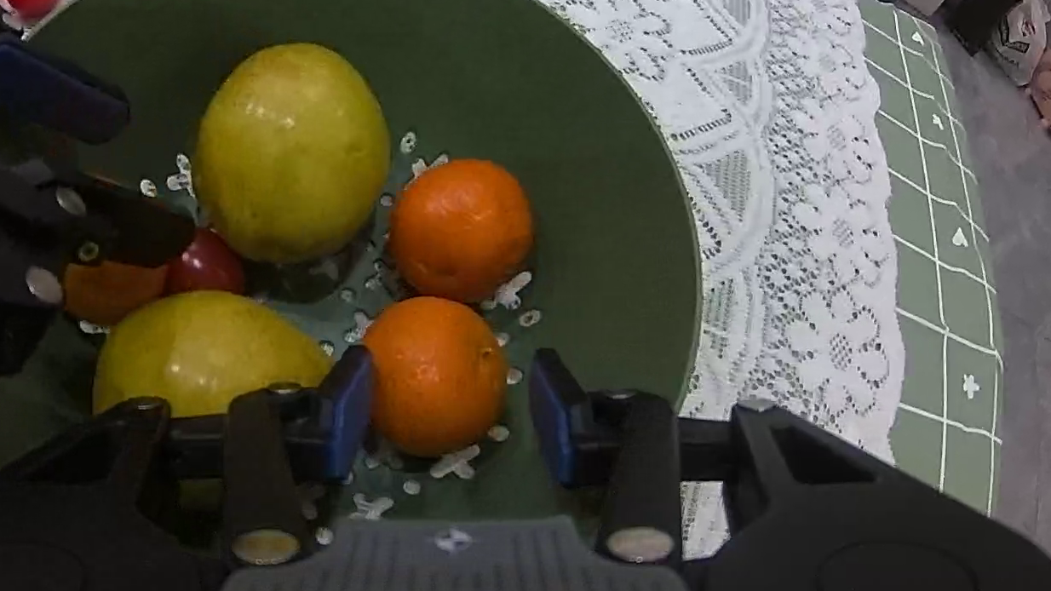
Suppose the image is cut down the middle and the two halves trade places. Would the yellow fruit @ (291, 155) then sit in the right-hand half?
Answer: yes
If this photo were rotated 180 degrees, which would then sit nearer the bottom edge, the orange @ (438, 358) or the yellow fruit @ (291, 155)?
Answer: the yellow fruit
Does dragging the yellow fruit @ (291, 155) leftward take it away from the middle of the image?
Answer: yes
